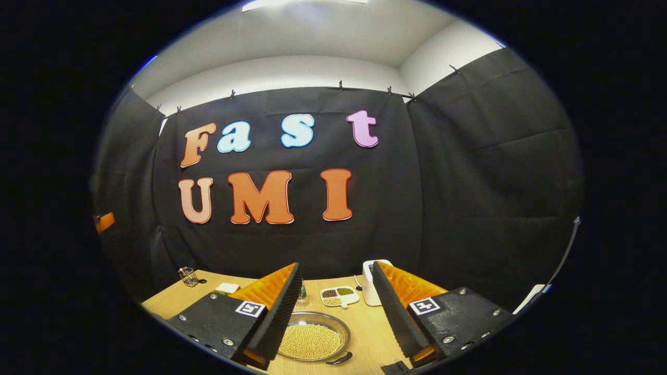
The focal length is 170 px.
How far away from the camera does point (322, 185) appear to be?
2.927ft

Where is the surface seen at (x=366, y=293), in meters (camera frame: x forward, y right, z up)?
(0.511, 0.121, -0.435)

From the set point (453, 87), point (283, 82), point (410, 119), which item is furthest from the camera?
point (283, 82)

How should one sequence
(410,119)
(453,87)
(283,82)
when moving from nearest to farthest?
1. (453,87)
2. (410,119)
3. (283,82)

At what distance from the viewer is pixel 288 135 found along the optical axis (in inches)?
35.61

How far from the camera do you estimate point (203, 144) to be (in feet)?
2.597

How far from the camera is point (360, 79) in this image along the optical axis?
1.451m

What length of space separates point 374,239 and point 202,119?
1496 mm

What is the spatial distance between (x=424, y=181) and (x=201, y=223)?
140.1 cm

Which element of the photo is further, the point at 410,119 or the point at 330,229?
the point at 410,119

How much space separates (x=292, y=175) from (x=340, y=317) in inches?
30.90

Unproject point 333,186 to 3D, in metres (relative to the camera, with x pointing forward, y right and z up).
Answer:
(0.892, -0.006, 0.030)

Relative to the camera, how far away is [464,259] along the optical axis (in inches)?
23.55

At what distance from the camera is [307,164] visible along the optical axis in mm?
891

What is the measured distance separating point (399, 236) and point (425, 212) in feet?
0.792

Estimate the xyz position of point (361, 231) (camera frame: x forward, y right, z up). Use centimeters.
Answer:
(88.7, 15.2, -24.9)

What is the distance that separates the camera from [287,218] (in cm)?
83.0

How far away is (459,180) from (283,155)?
0.985 metres

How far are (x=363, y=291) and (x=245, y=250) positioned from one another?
0.641 meters

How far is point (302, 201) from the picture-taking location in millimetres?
860

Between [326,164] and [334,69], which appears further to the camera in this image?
[334,69]

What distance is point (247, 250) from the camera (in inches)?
30.01
